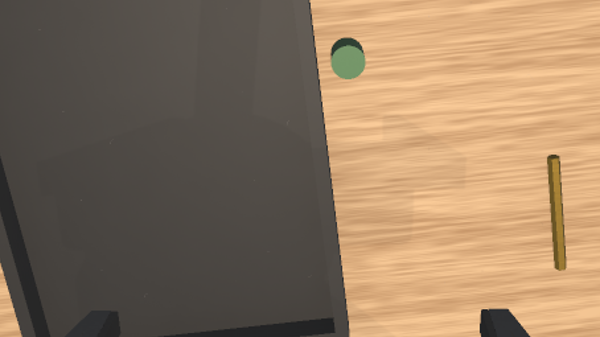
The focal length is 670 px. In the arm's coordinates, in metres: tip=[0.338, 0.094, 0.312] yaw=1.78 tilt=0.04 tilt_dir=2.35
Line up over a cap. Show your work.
Cap: pixel (348, 58)
Going straight down, the gripper lands at: (314, 65)
Error right in the image ≈ 0.017 m
Error up in the image ≈ 0.004 m
Image right, in the arm's axes = (cos(yaw), sin(yaw)) = (cos(1.78), sin(1.78)) = (-0.208, 0.978)
Image up, in the arm's axes = (-sin(yaw), cos(yaw)) = (-0.978, -0.208)
Move = error right × image right + error up × image up = 0.017 × (-0.208, 0.978) + 0.004 × (-0.978, -0.208) = (-0.007, 0.016) m
Goal = tip + move = (0.338, 0.094) + (-0.007, 0.016) = (0.331, 0.110) m
Length of the move = √((-0.007)² + 0.016²) = 0.017 m
Already lined up (within 0.02 m)? 0.017 < 0.02, so yes
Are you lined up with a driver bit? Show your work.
Driver bit: pixel (557, 212)
Going straight down, the gripper lands at: (314, 65)
Error right in the image ≈ 0.137 m
Error up in the image ≈ -0.090 m
Image right, in the arm's axes = (cos(yaw), sin(yaw)) = (cos(1.78), sin(1.78)) = (-0.208, 0.978)
Image up, in the arm's axes = (-sin(yaw), cos(yaw)) = (-0.978, -0.208)
Move = error right × image right + error up × image up = 0.137 × (-0.208, 0.978) + (-0.090) × (-0.978, -0.208) = (0.060, 0.153) m
Goal = tip + move = (0.338, 0.094) + (0.060, 0.153) = (0.398, 0.247) m
Length of the move = √(0.060² + 0.153²) = 0.164 m
Lined up (within 0.02 m)? 0.164 ≥ 0.02, so no
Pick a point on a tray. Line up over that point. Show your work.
Tray: pixel (159, 135)
Going straight down, the gripper lands at: (314, 65)
Error right in the image ≈ -0.086 m
Error up in the image ≈ -0.042 m
Image right, in the arm's axes = (cos(yaw), sin(yaw)) = (cos(1.78), sin(1.78)) = (-0.208, 0.978)
Image up, in the arm's axes = (-sin(yaw), cos(yaw)) = (-0.978, -0.208)
Move = error right × image right + error up × image up = -0.086 × (-0.208, 0.978) + (-0.042) × (-0.978, -0.208) = (0.059, -0.075) m
Goal = tip + move = (0.338, 0.094) + (0.059, -0.075) = (0.397, 0.019) m
Length of the move = √(0.059² + (-0.075)²) = 0.095 m
Already lined up (within 0.02 m)? 0.095 ≥ 0.02, so no
